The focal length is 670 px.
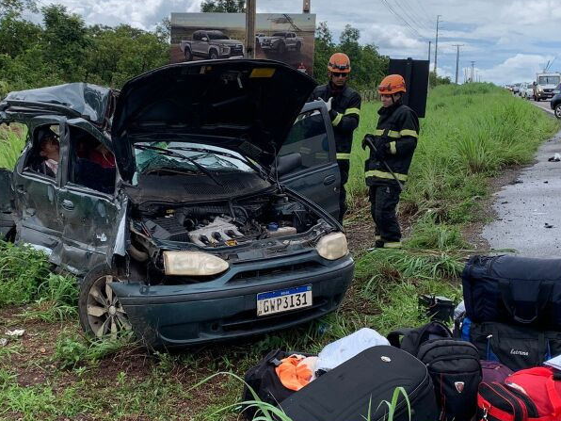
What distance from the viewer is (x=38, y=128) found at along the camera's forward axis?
18.2ft

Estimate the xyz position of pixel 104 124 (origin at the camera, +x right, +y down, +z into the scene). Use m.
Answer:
(-1.29, -0.63, 4.85)

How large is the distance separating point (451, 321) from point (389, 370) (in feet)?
4.46

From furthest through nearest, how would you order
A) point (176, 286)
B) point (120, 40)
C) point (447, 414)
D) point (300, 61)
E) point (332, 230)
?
point (120, 40), point (300, 61), point (332, 230), point (176, 286), point (447, 414)

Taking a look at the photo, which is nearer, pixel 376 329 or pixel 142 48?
pixel 376 329

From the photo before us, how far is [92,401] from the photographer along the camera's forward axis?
3640mm

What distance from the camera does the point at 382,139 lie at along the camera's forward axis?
6.57 meters

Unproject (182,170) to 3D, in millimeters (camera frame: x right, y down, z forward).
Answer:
(-733, -301, 4960)

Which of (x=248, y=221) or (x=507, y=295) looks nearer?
(x=507, y=295)

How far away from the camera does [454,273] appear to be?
19.6ft

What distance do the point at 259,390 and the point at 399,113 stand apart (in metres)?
3.81

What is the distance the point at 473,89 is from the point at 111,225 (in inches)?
1648

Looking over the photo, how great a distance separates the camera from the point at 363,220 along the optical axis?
8772 millimetres

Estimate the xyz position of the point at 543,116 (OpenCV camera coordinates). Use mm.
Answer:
(9537, -3409, 24780)

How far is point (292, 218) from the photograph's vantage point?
504cm

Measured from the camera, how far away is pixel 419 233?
7.25 m

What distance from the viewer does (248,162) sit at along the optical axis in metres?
5.34

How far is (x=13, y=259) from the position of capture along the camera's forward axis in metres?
5.45

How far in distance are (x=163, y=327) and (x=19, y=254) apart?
2.16 m

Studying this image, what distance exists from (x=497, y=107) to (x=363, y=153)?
28.0 ft

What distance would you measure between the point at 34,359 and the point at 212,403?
1365 mm

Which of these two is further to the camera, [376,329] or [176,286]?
[376,329]

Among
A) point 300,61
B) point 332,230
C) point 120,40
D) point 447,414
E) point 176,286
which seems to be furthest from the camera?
point 120,40
